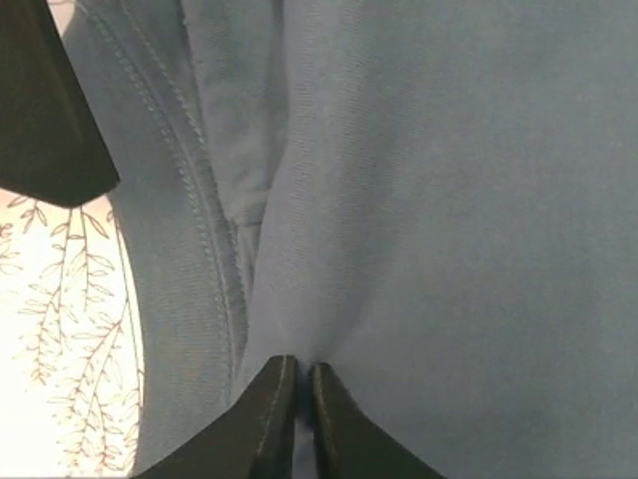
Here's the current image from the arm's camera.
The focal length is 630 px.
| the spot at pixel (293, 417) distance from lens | 131 mm |
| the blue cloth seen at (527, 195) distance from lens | 154 mm |
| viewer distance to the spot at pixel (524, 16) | 155 mm |
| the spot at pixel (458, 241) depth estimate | 153 mm |
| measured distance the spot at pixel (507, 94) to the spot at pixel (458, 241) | 37 mm |
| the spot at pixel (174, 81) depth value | 171 mm |
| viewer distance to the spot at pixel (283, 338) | 151 mm |
